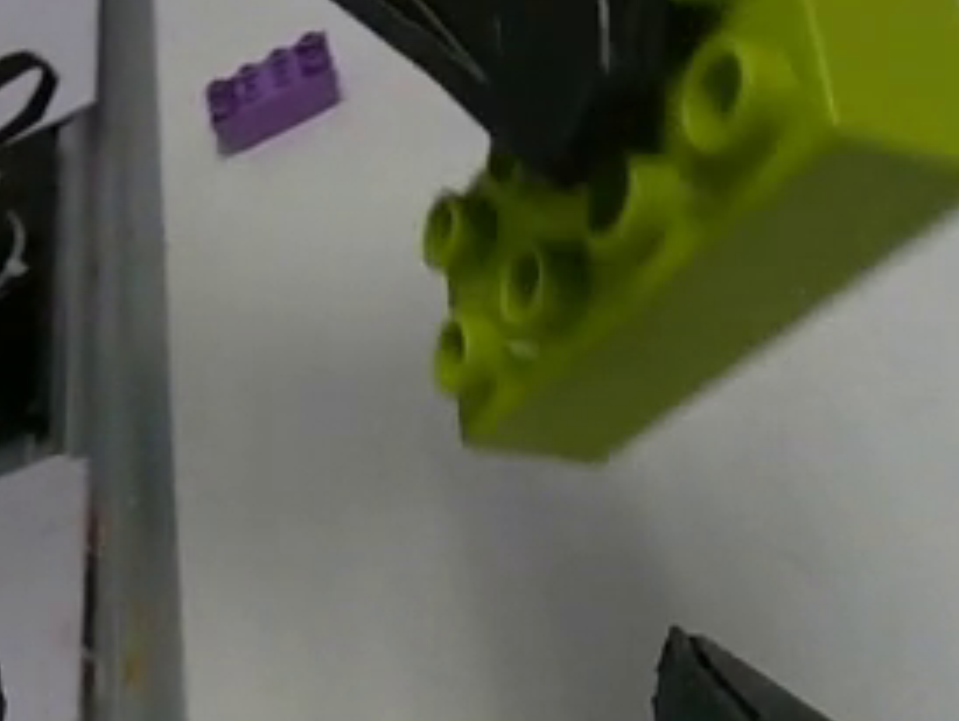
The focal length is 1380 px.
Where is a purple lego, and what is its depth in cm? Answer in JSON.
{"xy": [271, 96], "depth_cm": 61.8}
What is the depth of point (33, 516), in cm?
55.6
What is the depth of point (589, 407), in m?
0.150
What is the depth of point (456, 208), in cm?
15.1
